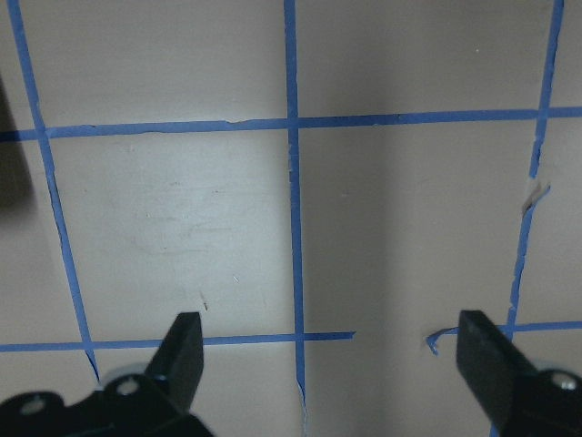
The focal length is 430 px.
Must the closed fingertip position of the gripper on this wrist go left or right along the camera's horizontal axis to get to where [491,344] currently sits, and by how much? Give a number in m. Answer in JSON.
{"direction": "right", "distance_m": 0.043}

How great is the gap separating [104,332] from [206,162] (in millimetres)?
232

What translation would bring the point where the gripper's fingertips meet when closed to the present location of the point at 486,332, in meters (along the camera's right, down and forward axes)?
(0.044, -0.005, -0.034)

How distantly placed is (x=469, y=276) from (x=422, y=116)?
18.4 centimetres

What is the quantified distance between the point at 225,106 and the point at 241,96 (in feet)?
0.056

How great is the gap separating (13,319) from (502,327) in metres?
0.550

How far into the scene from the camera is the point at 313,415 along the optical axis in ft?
1.713

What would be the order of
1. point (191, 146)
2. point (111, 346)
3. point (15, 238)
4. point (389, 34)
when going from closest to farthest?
point (389, 34), point (191, 146), point (15, 238), point (111, 346)

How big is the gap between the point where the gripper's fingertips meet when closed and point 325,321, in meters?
0.331

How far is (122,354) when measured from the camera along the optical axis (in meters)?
0.488

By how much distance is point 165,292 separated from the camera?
464mm

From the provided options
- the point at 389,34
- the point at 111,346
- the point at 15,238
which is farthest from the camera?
the point at 111,346

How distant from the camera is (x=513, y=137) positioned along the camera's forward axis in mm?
415

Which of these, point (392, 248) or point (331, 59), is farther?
point (392, 248)

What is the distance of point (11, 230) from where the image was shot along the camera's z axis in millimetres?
437

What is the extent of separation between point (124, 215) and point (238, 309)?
0.516ft

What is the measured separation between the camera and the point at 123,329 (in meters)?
0.477

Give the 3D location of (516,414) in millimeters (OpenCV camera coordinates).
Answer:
(41, 37, 80)

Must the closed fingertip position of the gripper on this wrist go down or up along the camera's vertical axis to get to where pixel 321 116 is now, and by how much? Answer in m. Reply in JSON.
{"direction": "up", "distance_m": 0.134}

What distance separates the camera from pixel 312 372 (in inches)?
19.75

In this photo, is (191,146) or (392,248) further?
(392,248)

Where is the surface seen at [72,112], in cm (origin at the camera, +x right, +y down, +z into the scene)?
(-21.3, -9.9, 40.0)

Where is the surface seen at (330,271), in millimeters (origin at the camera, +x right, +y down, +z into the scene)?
(35, 59, 460)

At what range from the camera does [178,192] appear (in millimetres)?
428

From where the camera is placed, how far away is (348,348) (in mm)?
492

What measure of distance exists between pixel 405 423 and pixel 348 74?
16.59 inches

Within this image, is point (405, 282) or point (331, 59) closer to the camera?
point (331, 59)
